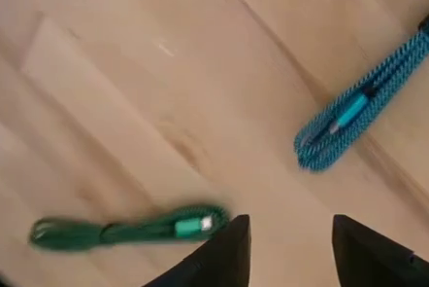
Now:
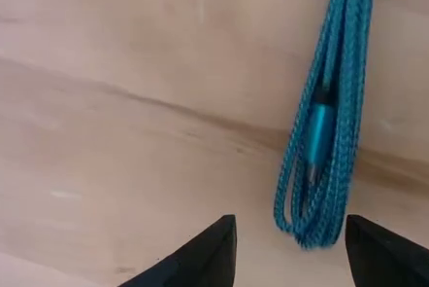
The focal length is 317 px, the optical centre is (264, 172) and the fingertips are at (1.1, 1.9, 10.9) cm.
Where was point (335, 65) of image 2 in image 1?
[386, 78]
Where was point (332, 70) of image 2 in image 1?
[383, 78]
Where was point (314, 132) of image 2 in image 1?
[350, 107]
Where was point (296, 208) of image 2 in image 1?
[310, 140]
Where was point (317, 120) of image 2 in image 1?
[356, 101]
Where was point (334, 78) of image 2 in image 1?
[381, 83]
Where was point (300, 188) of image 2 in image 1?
[323, 131]
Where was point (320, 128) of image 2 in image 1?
[357, 106]
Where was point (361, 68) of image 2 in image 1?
[397, 89]
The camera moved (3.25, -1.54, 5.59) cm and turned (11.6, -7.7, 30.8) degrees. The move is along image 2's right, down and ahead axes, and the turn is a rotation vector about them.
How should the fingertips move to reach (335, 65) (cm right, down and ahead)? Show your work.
Match in image 1: (386, 78)
Lens distortion: small
Without the rotation = (386, 78) rotated by (-11.6, 7.7, -30.8) degrees = (377, 80)
Parallax in x = 377 − 335 = 42 px
Pixels from centre = 377 − 264 = 113 px
Depth = (focal length × move right − pixels from centre × move ahead) ÷ parallax = (317 × 3.25 − 113 × 5.59) ÷ 42 = (1030.25 − 631.67) ÷ 42 = 398.58 ÷ 42 = 9.5 cm
Right of the camera = (x − centre x) × depth ÷ focal length = (335 − 264) × 9.5 ÷ 317 = 2.1 cm
Down from the camera = (y − centre y) × depth ÷ focal length = (65 − 172) × 9.5 ÷ 317 = -3.2 cm
From the fingertips = (right, down, depth) − fingertips = (2.1, -3.2, 9.5) − (1.1, 1.9, 10.9) = (1.0, -5.1, -1.4) cm
Between the fingers? no
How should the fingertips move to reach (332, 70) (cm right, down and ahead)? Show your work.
Match in image 1: (383, 78)
Lens distortion: small
Without the rotation = (383, 78) rotated by (-11.6, 7.7, -30.8) degrees = (375, 82)
Parallax in x = 375 − 332 = 43 px
Pixels from centre = 375 − 264 = 111 px
Depth = (focal length × move right − pixels from centre × move ahead) ÷ parallax = (317 × 3.25 − 111 × 5.59) ÷ 43 = (1030.25 − 620.49) ÷ 43 = 409.76 ÷ 43 = 9.5 cm
Right of the camera = (x − centre x) × depth ÷ focal length = (332 − 264) × 9.5 ÷ 317 = 2.0 cm
Down from the camera = (y − centre y) × depth ÷ focal length = (70 − 172) × 9.5 ÷ 317 = -3.1 cm
From the fingertips = (right, down, depth) − fingertips = (2.0, -3.1, 9.5) − (1.1, 1.9, 10.9) = (0.9, -5.0, -1.4) cm
Between the fingers? no
